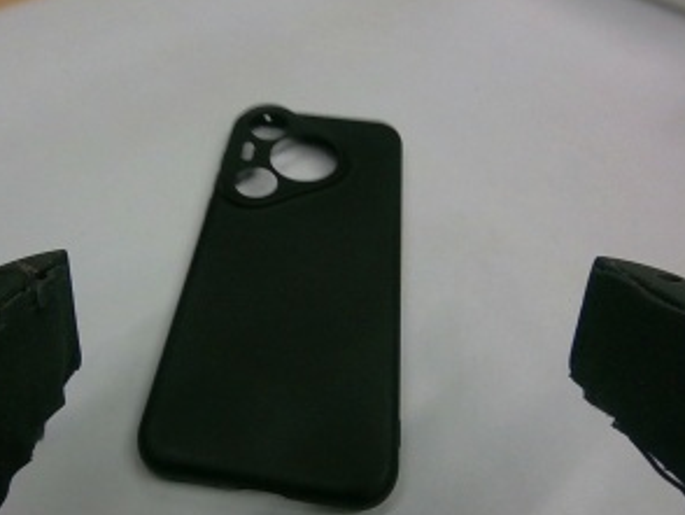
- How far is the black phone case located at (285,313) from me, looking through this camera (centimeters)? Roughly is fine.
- Close to 17 cm.
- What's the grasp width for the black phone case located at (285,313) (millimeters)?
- Maybe 75 mm.
